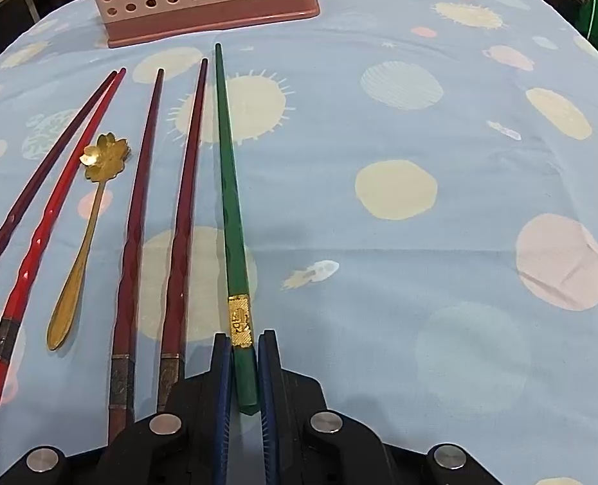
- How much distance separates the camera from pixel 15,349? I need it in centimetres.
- 12.7 cm.
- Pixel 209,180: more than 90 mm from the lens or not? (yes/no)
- Yes.
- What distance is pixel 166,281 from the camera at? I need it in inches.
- 5.7 in.
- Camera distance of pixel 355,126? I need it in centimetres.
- 18.9 cm.
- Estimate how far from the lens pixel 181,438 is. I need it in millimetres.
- 69 mm.
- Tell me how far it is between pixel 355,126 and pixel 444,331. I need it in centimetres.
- 10.9 cm.
